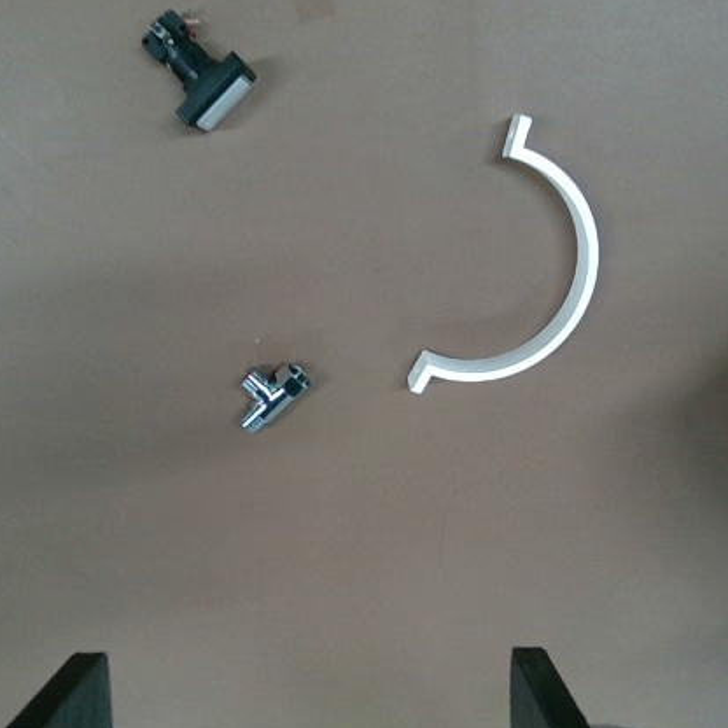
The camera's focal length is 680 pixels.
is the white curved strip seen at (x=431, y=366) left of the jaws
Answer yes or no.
No
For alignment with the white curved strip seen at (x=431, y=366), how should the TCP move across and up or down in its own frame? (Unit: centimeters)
Right by 6.2 cm, up by 6.4 cm
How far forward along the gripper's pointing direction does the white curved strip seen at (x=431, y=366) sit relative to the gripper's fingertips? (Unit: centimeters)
~31.9 cm
